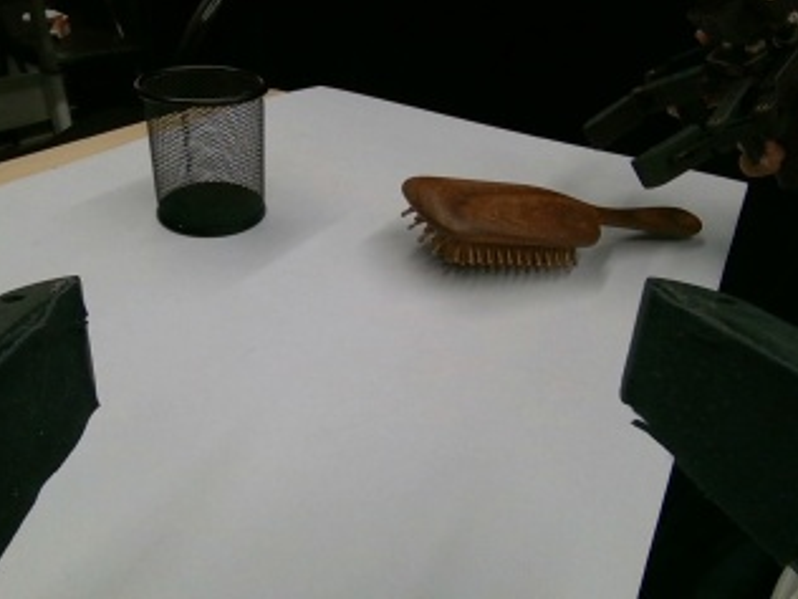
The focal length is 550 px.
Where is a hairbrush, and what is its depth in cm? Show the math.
Pixel: (501, 213)
Edge pixels: (546, 268), (552, 193)
Span in pixels = sqrt((552 - 546)**2 + (268 - 193)**2) = 75 px
Physical span ~ 5.1 cm
Depth = focal length * physical span / span in pixels = 550 * 5.1 / 75 = 37.4 cm
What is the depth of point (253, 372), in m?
0.28
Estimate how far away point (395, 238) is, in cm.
40.6
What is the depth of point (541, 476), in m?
0.24
